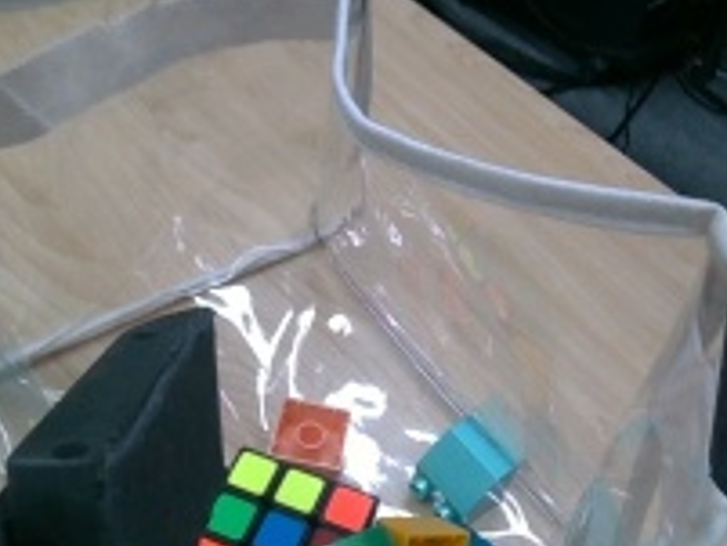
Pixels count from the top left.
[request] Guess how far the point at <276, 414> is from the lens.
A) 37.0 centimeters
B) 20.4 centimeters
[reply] A) 37.0 centimeters
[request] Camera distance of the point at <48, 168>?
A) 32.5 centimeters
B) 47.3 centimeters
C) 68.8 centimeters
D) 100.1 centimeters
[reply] B) 47.3 centimeters
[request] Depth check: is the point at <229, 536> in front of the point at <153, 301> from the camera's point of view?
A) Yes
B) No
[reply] A) Yes
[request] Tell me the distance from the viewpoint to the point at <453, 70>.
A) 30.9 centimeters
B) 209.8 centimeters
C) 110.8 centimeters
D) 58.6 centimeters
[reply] D) 58.6 centimeters
